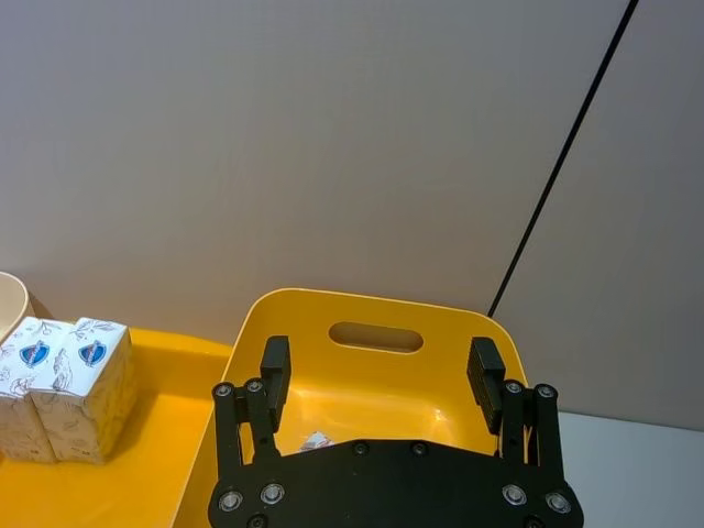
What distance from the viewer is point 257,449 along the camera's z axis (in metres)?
0.129

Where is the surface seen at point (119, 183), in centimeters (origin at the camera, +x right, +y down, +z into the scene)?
(-16.5, -5.7, 30.2)

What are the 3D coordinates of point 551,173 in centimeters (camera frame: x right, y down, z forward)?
(12.3, -5.6, 26.7)

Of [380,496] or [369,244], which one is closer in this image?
[380,496]

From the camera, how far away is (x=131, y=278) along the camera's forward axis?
0.362 m

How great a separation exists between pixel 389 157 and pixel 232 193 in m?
0.111

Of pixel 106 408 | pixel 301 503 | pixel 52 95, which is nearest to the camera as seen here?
pixel 301 503

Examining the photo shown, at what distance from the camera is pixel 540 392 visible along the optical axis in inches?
5.66

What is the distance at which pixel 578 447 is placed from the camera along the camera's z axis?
15.51 inches

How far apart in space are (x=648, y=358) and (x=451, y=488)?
0.340 m

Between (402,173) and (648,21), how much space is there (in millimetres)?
145

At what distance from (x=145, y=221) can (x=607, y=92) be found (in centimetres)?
31.3

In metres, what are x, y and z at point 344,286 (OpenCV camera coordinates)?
(-0.007, 0.018, 0.346)

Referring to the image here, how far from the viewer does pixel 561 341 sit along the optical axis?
1.188ft

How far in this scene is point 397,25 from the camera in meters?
0.223

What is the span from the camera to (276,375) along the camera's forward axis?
0.153m

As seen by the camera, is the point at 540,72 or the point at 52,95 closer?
the point at 540,72

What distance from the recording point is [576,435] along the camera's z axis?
15.86 inches

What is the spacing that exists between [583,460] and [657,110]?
305 mm

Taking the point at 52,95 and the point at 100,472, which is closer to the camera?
the point at 52,95

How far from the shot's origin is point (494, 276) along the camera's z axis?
325 millimetres

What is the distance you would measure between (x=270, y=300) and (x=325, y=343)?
68 mm

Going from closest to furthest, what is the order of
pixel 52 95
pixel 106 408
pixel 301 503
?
pixel 301 503
pixel 52 95
pixel 106 408
